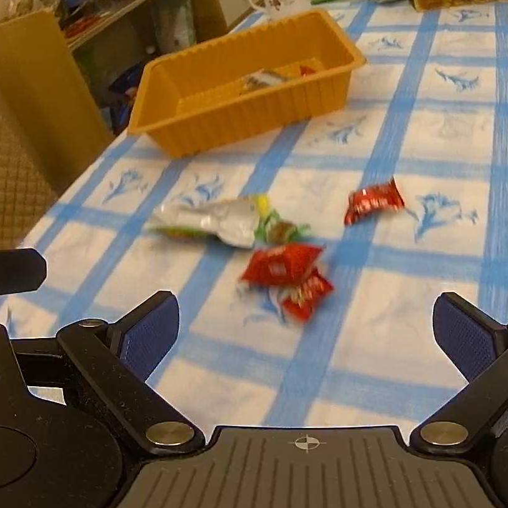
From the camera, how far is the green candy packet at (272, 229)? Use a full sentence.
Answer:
The camera's distance to the green candy packet at (272, 229) comes out to 0.401m.
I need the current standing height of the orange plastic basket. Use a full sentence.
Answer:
In this pose, the height of the orange plastic basket is 0.064m.
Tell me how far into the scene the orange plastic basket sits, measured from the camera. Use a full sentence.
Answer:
The orange plastic basket is at a depth of 0.654m.
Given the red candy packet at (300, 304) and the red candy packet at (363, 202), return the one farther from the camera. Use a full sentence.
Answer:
Comparing the red candy packet at (300, 304) with the red candy packet at (363, 202), the object at greater depth is the red candy packet at (363, 202).
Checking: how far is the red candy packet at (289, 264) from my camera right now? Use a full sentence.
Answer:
The z-distance from the camera to the red candy packet at (289, 264) is 0.349m.
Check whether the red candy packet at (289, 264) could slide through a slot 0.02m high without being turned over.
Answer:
no
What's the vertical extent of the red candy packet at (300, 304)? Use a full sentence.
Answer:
In this pose, the height of the red candy packet at (300, 304) is 0.020m.
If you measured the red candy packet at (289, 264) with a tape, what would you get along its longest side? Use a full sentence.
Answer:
The physical length of the red candy packet at (289, 264) comes to roughly 0.051m.
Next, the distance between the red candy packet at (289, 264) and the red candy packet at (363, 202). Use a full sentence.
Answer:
From the red candy packet at (289, 264) to the red candy packet at (363, 202) it is 0.092m.
